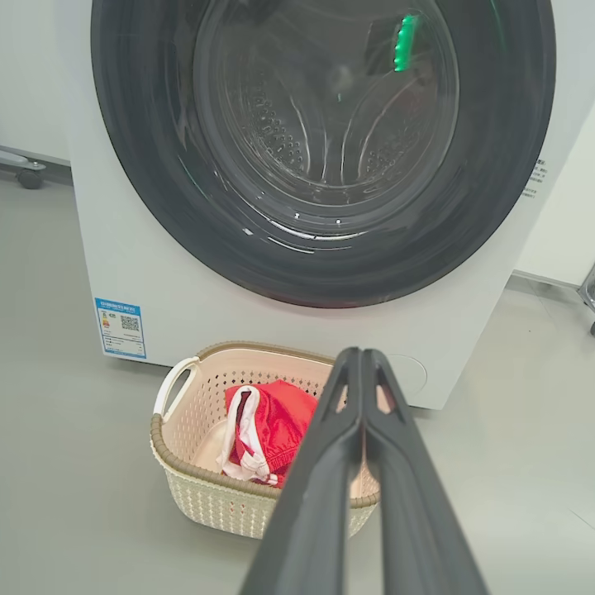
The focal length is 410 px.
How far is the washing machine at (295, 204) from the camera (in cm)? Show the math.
Physical size ≈ 56.2 cm
Endpoints: (77, 204), (538, 204)
Size in the image = 538 - 77 = 461 px
Distance = focal length · physical size / size in the image = 410 · 56.2 / 461 = 50.0 cm
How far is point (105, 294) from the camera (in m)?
0.571
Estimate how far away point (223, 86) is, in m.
0.447
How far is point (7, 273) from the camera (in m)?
0.721
